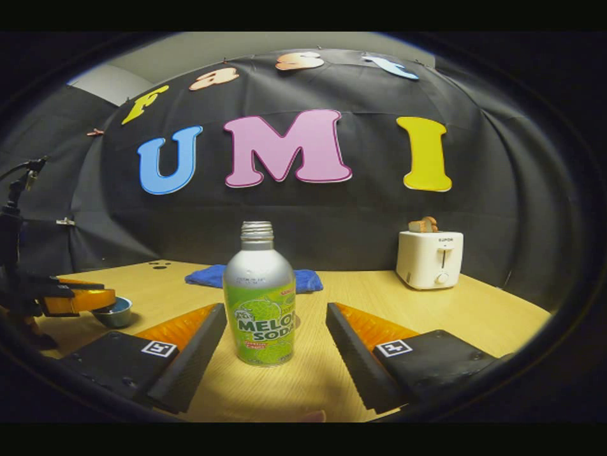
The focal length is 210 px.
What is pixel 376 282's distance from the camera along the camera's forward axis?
50.1cm

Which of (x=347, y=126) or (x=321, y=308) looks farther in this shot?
(x=347, y=126)

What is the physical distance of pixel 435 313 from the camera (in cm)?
27.8

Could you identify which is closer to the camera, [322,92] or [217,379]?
[217,379]

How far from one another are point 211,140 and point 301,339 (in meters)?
0.712

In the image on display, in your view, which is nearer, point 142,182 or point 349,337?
point 349,337

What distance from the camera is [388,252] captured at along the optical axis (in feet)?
1.981

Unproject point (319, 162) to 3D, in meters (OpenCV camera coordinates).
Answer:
(0.053, -0.220, 0.579)

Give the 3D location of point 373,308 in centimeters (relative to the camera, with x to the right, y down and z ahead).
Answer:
(13.3, 16.4, 33.1)

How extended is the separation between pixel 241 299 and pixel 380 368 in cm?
13.0

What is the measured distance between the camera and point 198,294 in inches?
15.69

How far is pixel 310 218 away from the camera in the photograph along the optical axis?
60.9 centimetres

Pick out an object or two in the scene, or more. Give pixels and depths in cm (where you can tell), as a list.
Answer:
- teacup (113, 311)
- water bottle (259, 296)
- toaster (429, 258): 39.5 cm

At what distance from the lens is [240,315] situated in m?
0.162

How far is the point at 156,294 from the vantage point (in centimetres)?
35.7

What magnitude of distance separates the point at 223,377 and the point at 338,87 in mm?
862

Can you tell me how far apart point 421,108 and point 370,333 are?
2.606 feet

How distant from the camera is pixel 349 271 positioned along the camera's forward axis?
62.6 cm
